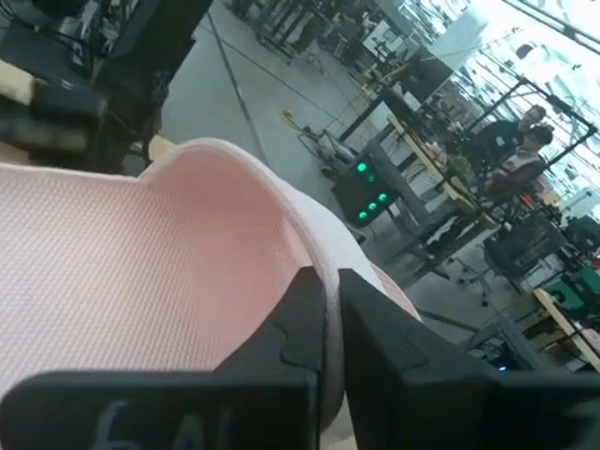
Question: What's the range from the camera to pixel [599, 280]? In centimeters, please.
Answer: 348.5 cm

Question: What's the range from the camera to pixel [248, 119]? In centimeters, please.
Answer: 362.8 cm

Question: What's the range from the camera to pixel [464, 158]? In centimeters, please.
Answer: 386.6 cm

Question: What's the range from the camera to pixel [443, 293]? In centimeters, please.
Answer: 416.7 cm

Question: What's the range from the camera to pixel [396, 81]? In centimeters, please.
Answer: 430.7 cm

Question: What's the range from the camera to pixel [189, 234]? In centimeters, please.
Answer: 14.9 cm

